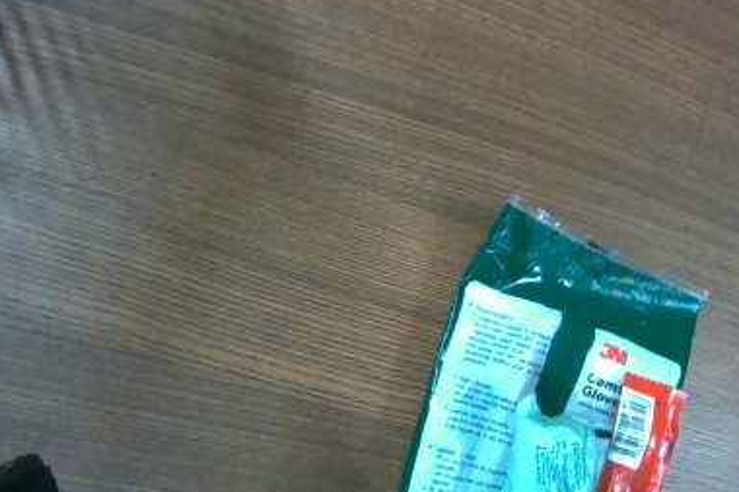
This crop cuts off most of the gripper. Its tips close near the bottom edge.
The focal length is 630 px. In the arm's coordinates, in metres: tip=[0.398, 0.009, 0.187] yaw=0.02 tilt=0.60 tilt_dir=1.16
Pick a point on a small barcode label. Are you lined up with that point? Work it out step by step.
Small barcode label: at (634, 421)
Going straight down, the gripper lands at: (294, 373)
Gap right in the image ≈ 0.145 m
Gap up in the image ≈ -0.020 m
Image right, in the arm's axes = (cos(yaw), sin(yaw)) = (cos(0.02), sin(0.02)) = (1.000, 0.020)
Image up, in the arm's axes = (-sin(yaw), cos(yaw)) = (-0.020, 1.000)
Move = gap right × image right + gap up × image up = 0.145 × (1.000, 0.020) + (-0.020) × (-0.020, 1.000) = (0.145, -0.017) m
Goal = tip + move = (0.398, 0.009) + (0.145, -0.017) = (0.543, -0.008) m
Distance to move = √(0.145² + (-0.017)²) = 0.146 m
Lined up (within 0.02 m)? 0.146 ≥ 0.02, so no
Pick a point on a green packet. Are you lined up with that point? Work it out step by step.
Green packet: at (564, 321)
Going straight down, the gripper lands at: (294, 373)
Gap right in the image ≈ 0.130 m
Gap up in the image ≈ 0.023 m
Image right, in the arm's axes = (cos(yaw), sin(yaw)) = (cos(0.02), sin(0.02)) = (1.000, 0.020)
Image up, in the arm's axes = (-sin(yaw), cos(yaw)) = (-0.020, 1.000)
Move = gap right × image right + gap up × image up = 0.130 × (1.000, 0.020) + 0.023 × (-0.020, 1.000) = (0.130, 0.026) m
Goal = tip + move = (0.398, 0.009) + (0.130, 0.026) = (0.528, 0.035) m
Distance to move = √(0.130² + 0.026²) = 0.133 m
Lined up (within 0.02 m)? 0.133 ≥ 0.02, so no
